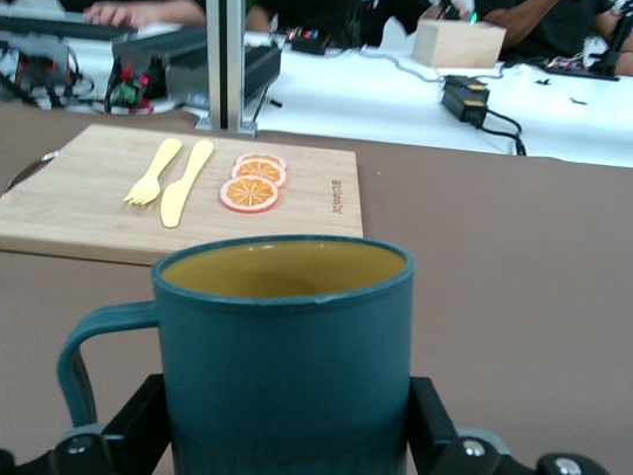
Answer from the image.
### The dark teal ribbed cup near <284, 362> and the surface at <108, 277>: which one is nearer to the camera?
Checking the dark teal ribbed cup near <284, 362> against the surface at <108, 277>, the one with less depth is the dark teal ribbed cup near <284, 362>.

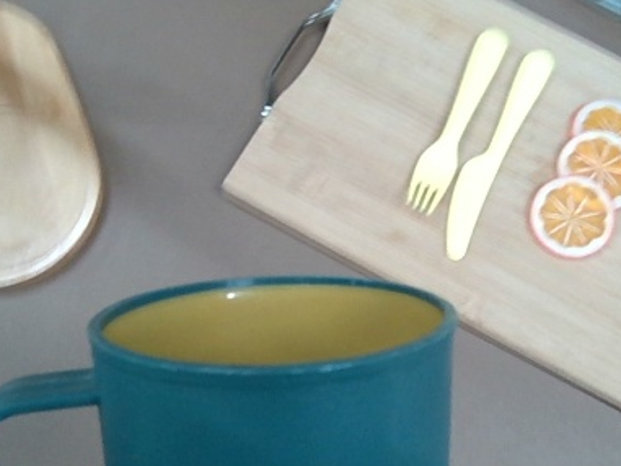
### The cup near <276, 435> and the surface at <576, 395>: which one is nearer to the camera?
Checking the cup near <276, 435> against the surface at <576, 395>, the one with less depth is the cup near <276, 435>.

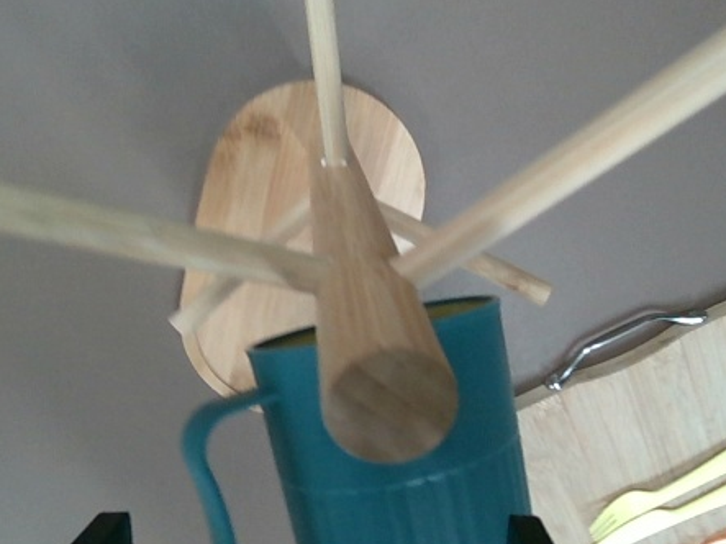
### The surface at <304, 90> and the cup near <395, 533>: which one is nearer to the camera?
Checking the surface at <304, 90> against the cup near <395, 533>, the one with less depth is the cup near <395, 533>.

